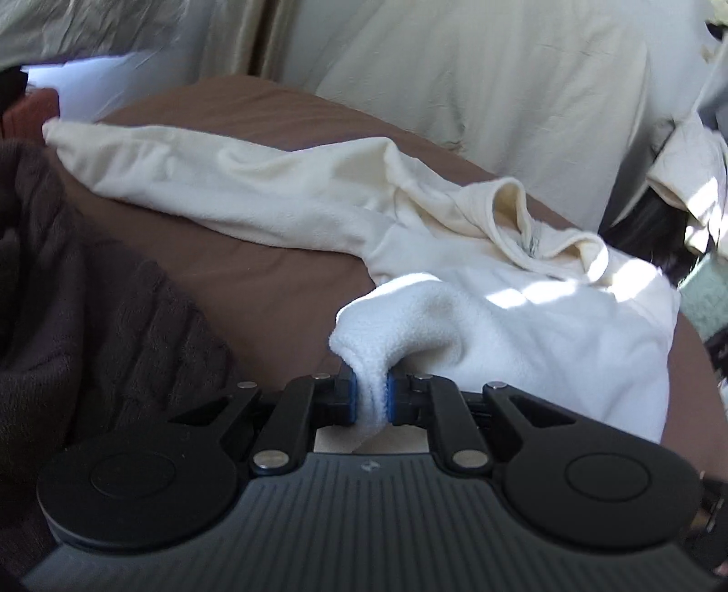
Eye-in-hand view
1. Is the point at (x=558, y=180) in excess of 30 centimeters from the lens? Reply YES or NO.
YES
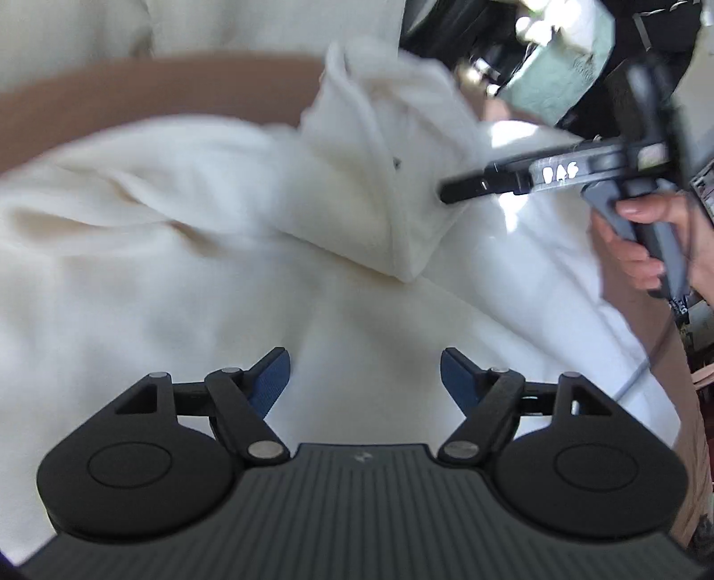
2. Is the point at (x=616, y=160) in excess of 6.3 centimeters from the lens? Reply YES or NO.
YES
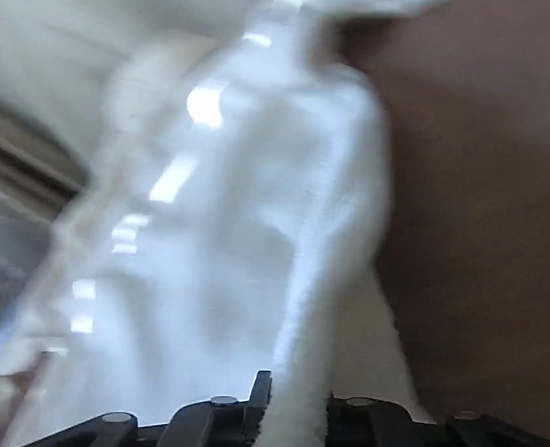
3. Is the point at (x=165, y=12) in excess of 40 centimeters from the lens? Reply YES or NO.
YES
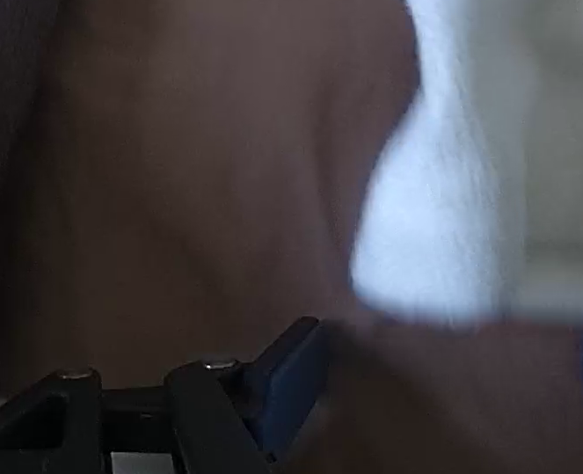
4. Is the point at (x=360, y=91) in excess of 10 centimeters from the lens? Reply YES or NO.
YES
